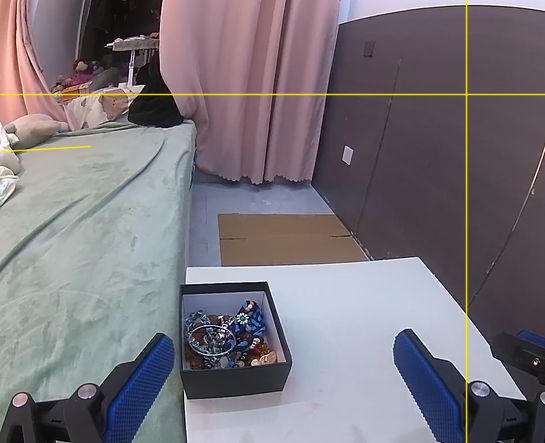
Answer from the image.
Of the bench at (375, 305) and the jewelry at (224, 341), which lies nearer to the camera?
jewelry
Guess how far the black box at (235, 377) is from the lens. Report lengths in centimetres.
22.0
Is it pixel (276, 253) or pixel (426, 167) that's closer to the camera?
pixel (426, 167)
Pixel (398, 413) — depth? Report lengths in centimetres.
22.8
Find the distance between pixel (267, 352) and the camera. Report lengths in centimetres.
27.7
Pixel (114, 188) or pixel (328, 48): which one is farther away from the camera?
pixel (328, 48)
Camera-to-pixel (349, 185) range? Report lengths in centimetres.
145.3
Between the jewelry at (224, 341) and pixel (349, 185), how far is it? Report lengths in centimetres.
130.9
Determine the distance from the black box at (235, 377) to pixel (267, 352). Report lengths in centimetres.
6.4
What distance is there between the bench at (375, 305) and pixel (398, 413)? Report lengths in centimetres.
17.8
